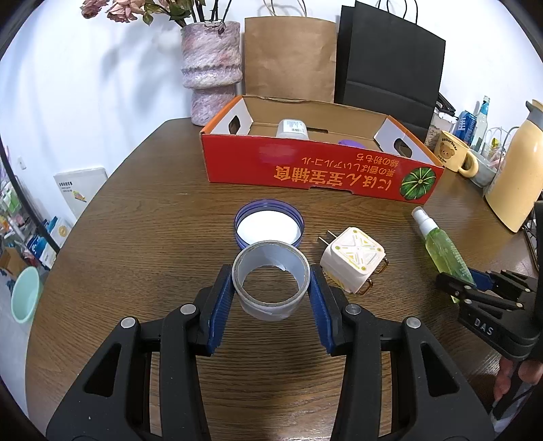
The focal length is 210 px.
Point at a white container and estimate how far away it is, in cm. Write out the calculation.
Position in the image: (293, 129)
Edge pixels: (277, 128), (307, 130)
Span in pixels = sqrt((307 - 277)**2 + (130 - 128)**2) = 30 px
Physical span ~ 3.7 cm
Depth = focal length * physical span / span in pixels = 210 * 3.7 / 30 = 25.9 cm
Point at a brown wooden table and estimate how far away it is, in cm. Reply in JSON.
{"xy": [136, 237], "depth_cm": 19.2}
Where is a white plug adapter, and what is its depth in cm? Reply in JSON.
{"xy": [353, 260], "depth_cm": 14.9}
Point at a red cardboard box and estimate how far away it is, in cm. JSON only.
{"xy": [305, 166], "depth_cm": 23.5}
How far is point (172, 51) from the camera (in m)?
0.360
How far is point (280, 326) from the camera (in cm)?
14.1
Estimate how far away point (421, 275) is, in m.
0.171
